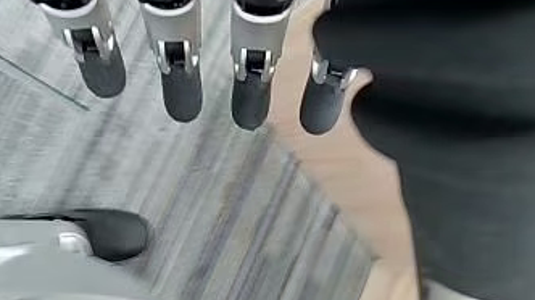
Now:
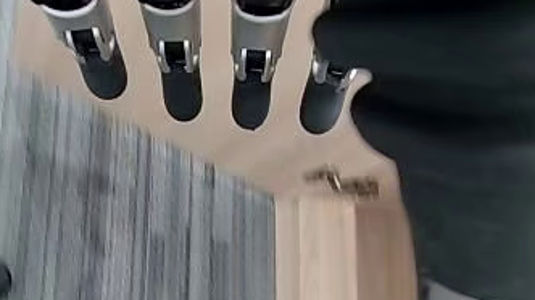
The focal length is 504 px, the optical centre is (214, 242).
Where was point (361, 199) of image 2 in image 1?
hidden
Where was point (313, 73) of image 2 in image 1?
on the gripper
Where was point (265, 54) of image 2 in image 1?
on the gripper
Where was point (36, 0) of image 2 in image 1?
on the gripper
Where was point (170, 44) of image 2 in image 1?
on the gripper
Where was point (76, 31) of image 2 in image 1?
on the gripper
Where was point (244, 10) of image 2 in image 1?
on the gripper
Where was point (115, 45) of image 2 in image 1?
on the gripper
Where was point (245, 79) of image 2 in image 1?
on the gripper
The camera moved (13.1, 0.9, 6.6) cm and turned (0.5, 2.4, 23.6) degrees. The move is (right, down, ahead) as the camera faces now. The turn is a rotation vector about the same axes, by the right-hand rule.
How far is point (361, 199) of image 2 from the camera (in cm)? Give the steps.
In image 1: hidden, so can't triangulate
Depth by eye ≈ 70.3 cm
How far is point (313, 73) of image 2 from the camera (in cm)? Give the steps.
In image 1: it moves with the camera, so can't triangulate
Depth by eye ≈ 15.0 cm
